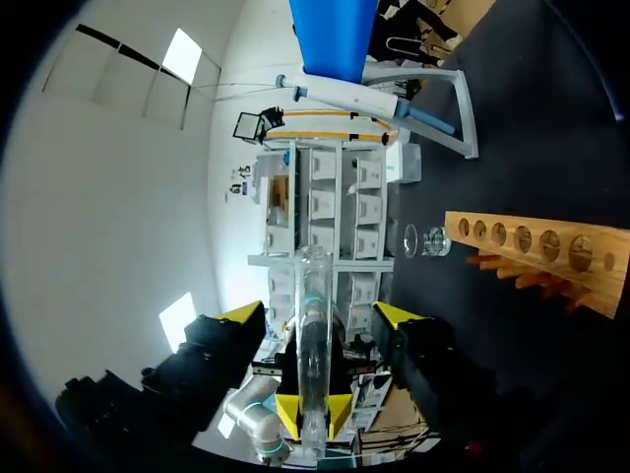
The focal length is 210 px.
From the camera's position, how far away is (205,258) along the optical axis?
246.2 centimetres

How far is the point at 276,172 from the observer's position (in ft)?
7.652

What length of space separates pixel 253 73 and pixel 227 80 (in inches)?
15.93

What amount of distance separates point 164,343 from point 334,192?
93.75 inches

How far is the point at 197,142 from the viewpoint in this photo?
2093 millimetres

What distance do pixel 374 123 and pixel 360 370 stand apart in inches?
95.78

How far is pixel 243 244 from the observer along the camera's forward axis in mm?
2520

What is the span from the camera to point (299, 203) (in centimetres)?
231.0

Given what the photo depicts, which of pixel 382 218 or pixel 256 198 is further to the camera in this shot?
pixel 256 198

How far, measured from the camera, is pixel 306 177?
226.0 centimetres

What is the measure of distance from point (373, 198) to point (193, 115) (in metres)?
2.288

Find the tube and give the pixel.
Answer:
[313,297]

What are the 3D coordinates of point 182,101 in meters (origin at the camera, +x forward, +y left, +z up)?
(1.627, 1.540, 1.444)

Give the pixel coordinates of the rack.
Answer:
[536,241]

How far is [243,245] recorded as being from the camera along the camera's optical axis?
8.275 ft

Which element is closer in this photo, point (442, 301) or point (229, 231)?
point (442, 301)

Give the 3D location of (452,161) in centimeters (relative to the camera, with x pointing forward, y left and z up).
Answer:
(32.7, -25.8, 13.4)

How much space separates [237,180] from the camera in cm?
239.4

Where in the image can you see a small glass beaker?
(428, 239)

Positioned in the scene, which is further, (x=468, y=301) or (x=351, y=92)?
(x=468, y=301)
